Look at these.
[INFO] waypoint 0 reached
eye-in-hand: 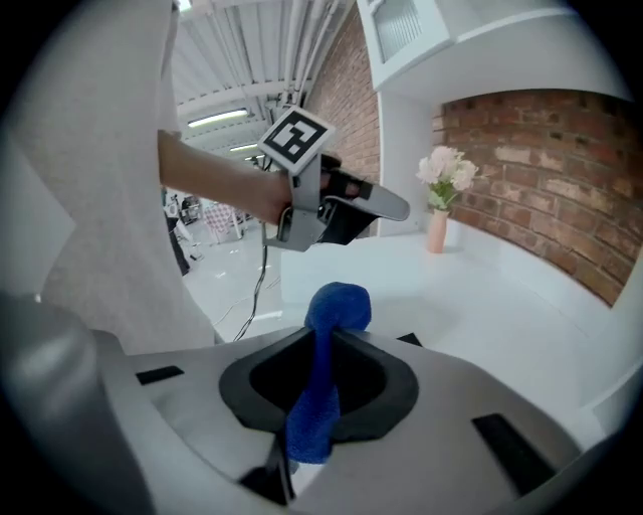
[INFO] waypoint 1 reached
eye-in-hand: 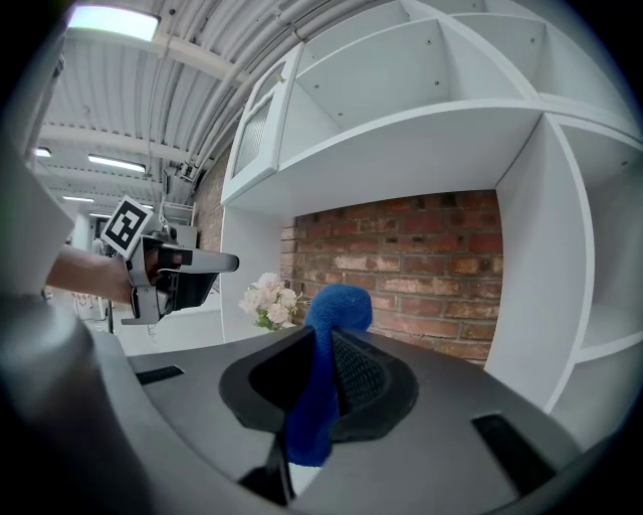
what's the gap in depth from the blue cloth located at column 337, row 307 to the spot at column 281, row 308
20.1 cm
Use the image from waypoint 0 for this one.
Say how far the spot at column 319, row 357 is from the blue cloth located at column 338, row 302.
4.1 cm
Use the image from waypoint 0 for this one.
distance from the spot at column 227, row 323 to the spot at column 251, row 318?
26.9 cm
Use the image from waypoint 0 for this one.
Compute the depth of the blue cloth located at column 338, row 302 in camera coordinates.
10.8 cm
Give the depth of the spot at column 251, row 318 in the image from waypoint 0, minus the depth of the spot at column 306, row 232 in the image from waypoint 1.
60.5 cm
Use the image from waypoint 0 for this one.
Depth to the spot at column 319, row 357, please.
9.4 cm
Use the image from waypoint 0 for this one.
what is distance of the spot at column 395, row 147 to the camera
41.6 cm
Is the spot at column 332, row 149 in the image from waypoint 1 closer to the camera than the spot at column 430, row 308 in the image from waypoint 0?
yes
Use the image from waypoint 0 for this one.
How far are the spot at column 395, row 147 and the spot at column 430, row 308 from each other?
48.7 cm
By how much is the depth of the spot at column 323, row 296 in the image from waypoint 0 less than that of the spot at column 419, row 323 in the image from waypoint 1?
25.5 cm
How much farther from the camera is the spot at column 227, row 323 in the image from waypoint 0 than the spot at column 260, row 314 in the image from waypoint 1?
89.8 cm
